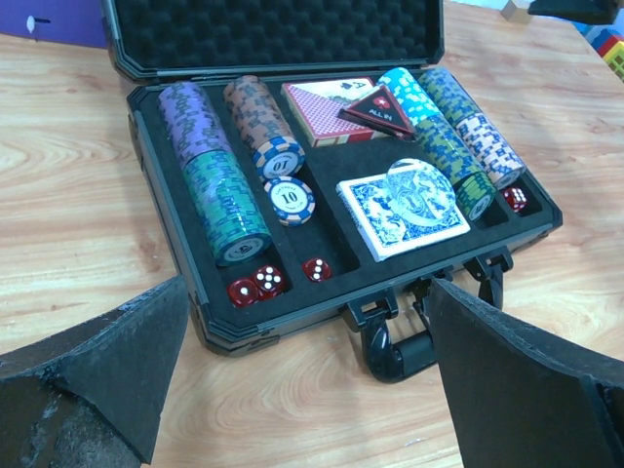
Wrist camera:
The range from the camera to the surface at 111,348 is 90 millimeters.
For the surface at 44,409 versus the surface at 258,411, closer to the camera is the surface at 44,409.
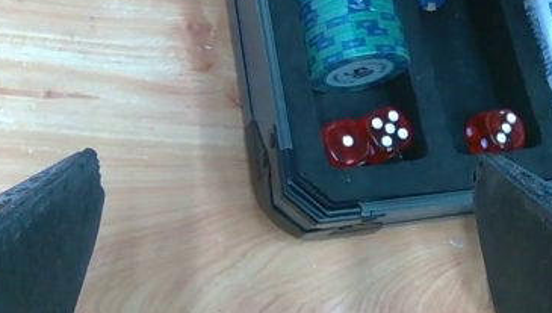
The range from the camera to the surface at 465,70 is 284 millimeters.
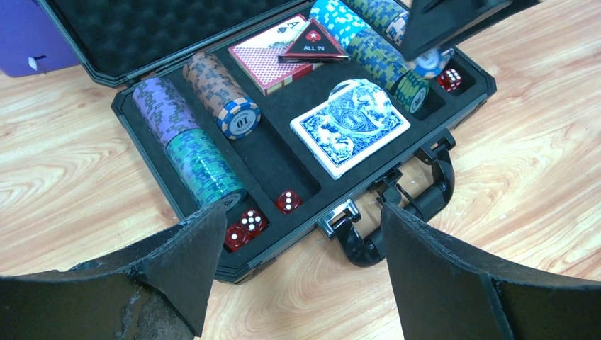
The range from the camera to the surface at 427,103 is 319 millimeters.
